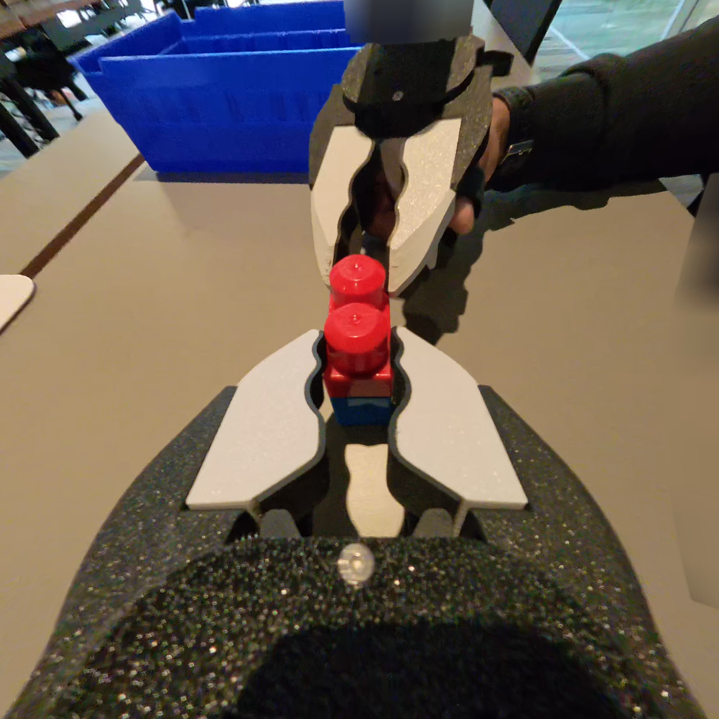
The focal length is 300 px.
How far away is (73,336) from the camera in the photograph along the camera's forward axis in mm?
230

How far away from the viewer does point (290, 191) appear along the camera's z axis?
32.8cm

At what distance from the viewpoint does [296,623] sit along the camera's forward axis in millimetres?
43

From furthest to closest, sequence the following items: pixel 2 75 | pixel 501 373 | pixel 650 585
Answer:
1. pixel 2 75
2. pixel 501 373
3. pixel 650 585

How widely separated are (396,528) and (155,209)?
15.12 inches

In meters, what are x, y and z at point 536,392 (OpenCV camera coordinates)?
(0.108, 0.020, 0.184)

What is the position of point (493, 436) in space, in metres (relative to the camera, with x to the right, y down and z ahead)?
(0.035, 0.020, 0.079)

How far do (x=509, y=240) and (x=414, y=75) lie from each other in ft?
0.499

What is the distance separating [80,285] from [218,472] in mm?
300

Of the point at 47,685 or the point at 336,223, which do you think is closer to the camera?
the point at 47,685

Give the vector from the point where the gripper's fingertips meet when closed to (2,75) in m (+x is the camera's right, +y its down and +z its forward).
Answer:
(-1.478, -1.168, 1.105)

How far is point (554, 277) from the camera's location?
23.5 centimetres

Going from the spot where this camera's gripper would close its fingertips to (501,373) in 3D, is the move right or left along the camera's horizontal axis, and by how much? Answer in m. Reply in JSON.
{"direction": "right", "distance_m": 0.091}

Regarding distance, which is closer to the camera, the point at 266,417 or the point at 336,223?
the point at 266,417

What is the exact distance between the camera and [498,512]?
6.2cm

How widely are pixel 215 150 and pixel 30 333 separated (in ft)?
0.836

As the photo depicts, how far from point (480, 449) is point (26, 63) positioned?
2.997 m

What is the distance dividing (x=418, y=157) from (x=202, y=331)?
184 mm

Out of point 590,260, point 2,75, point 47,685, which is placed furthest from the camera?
point 2,75

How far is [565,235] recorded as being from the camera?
0.262 m

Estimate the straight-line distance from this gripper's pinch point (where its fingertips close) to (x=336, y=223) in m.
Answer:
0.062

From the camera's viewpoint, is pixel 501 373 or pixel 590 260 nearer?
pixel 501 373

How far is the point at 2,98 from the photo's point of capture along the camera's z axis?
2355 mm

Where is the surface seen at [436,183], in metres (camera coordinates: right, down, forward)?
(0.037, -0.084, 0.144)

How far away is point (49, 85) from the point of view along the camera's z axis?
1847mm

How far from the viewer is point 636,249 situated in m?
0.246

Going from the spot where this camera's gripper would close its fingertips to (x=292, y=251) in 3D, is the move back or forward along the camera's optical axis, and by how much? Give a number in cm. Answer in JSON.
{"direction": "forward", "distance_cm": 12.8}
